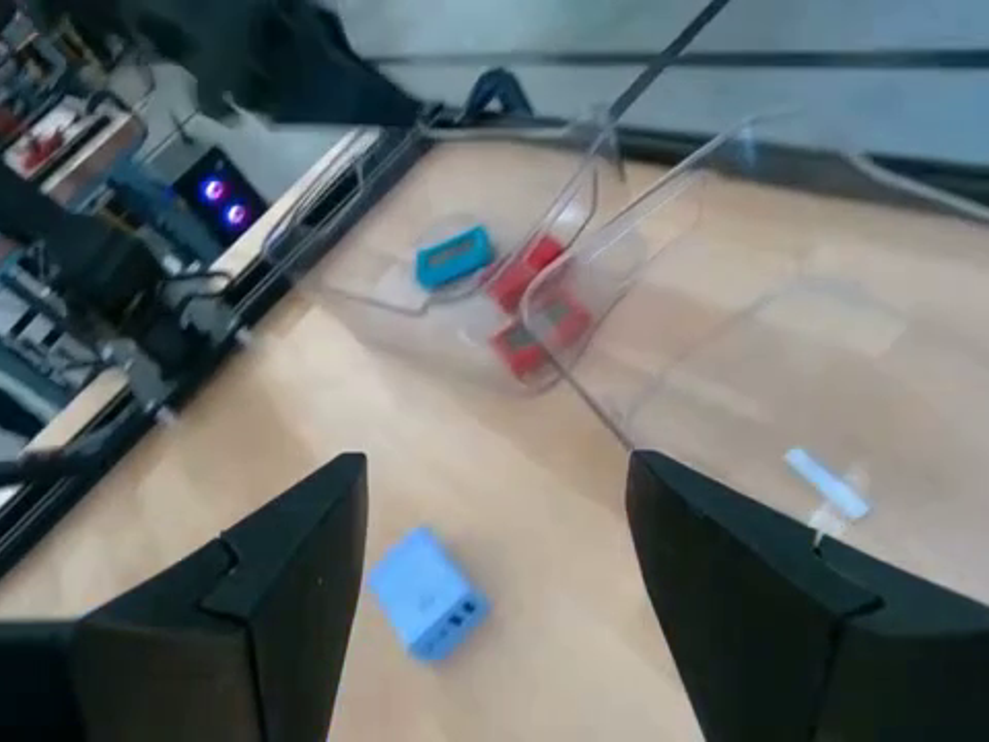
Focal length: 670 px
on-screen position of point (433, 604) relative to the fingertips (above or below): Below
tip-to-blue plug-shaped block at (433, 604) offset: 16 millimetres to the left / 186 millimetres down / 190 millimetres forward
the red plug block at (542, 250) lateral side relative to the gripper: Right
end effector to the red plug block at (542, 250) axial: 397 millimetres
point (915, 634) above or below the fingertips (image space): Below
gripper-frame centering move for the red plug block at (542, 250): 63 millimetres to the right / 38 millimetres down
